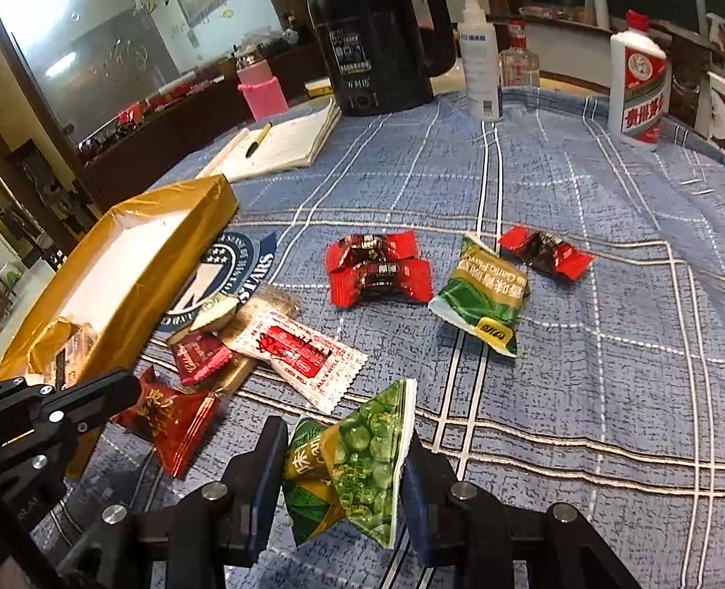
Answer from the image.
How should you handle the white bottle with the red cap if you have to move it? Grip it firmly around the body and keep it upright so that it doesn't tip over or spill.
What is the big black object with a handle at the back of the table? It looks like a large black kettle or jug.
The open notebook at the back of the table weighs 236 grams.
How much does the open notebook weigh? The open notebook weighs 236 grams.
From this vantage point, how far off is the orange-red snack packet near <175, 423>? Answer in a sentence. The orange-red snack packet near <175, 423> sits about 15.6 cm away.
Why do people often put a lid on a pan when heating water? A lid keeps the heat in, so the water boils sooner.
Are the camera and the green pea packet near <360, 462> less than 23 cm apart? Yes
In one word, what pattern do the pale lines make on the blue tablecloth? Checked
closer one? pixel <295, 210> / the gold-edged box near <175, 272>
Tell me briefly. Should be the gold-edged box near <175, 272>.
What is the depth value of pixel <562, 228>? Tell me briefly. About 22.3 cm from the camera.
